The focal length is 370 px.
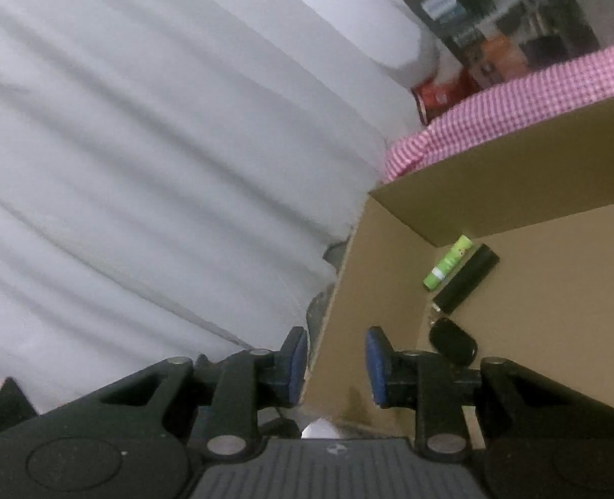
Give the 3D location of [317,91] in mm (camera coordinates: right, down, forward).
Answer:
(32, -613, 1369)

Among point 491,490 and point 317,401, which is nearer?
point 491,490

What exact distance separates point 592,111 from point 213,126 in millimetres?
1143

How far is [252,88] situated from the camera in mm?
1231

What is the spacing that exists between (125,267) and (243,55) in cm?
82.9

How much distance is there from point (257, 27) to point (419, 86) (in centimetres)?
68.0

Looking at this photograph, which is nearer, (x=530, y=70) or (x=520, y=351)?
(x=520, y=351)

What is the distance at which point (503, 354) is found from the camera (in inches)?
11.01

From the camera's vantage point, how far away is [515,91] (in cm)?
39.9

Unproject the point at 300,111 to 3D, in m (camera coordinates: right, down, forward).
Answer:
(-0.028, -0.510, 1.329)

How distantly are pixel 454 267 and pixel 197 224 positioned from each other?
93.2cm

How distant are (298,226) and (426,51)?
99.0 centimetres

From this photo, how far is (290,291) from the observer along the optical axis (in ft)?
4.377

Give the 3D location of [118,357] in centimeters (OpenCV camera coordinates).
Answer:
(-53.9, 30.4, 93.6)

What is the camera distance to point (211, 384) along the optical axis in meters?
0.087

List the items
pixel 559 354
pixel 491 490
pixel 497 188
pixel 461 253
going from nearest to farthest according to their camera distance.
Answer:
pixel 491 490 < pixel 559 354 < pixel 497 188 < pixel 461 253

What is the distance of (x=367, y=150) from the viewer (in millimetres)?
1489

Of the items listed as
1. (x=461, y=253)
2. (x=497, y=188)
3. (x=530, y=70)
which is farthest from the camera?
(x=530, y=70)

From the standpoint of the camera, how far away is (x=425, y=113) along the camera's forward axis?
1372 mm

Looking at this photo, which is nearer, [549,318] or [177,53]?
[549,318]

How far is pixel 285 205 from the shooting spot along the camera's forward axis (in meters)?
1.316

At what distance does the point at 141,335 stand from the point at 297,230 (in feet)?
2.152

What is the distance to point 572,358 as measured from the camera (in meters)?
0.227
